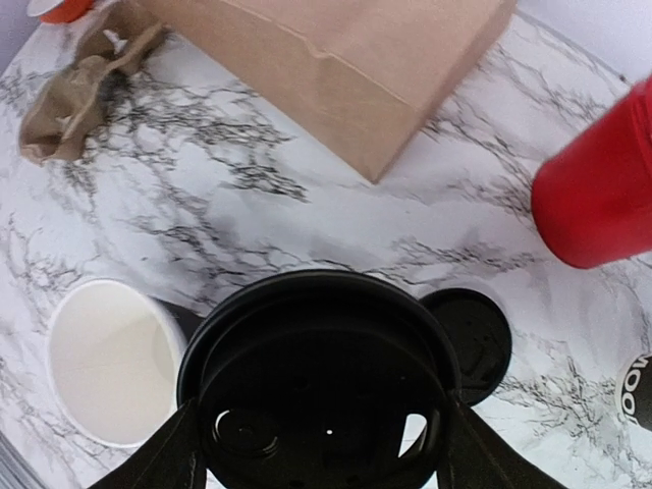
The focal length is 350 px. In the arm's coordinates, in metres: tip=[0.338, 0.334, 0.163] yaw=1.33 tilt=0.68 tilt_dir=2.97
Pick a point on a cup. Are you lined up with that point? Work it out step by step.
Cup: at (116, 345)
Spot straight below the gripper: (321, 419)
Gap right in the picture ~ -0.103 m
Gap up in the picture ~ 0.014 m
Picture right, in the arm's axes = (cos(yaw), sin(yaw)) = (cos(1.33), sin(1.33)) = (0.238, 0.971)
Picture up, in the arm's axes = (-sin(yaw), cos(yaw)) = (-0.971, 0.238)
Move = gap right * picture right + gap up * picture up = -0.103 * (0.238, 0.971) + 0.014 * (-0.971, 0.238) = (-0.038, -0.097) m
Goal = tip + move = (0.338, 0.334) + (-0.038, -0.097) = (0.300, 0.237) m
Length of the move = sqrt((-0.038)**2 + (-0.097)**2) = 0.104 m
Lined up (within 0.02 m)? 0.104 >= 0.02, so no
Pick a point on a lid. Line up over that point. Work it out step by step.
Lid: at (474, 323)
Spot straight below the gripper: (321, 419)
Gap right in the picture ~ 0.098 m
Gap up in the picture ~ 0.023 m
Picture right, in the arm's axes = (cos(yaw), sin(yaw)) = (cos(1.33), sin(1.33)) = (0.238, 0.971)
Picture up, in the arm's axes = (-sin(yaw), cos(yaw)) = (-0.971, 0.238)
Move = gap right * picture right + gap up * picture up = 0.098 * (0.238, 0.971) + 0.023 * (-0.971, 0.238) = (0.001, 0.101) m
Goal = tip + move = (0.338, 0.334) + (0.001, 0.101) = (0.339, 0.435) m
Length of the move = sqrt(0.001**2 + 0.101**2) = 0.101 m
Already lined up (within 0.02 m)? 0.101 >= 0.02, so no
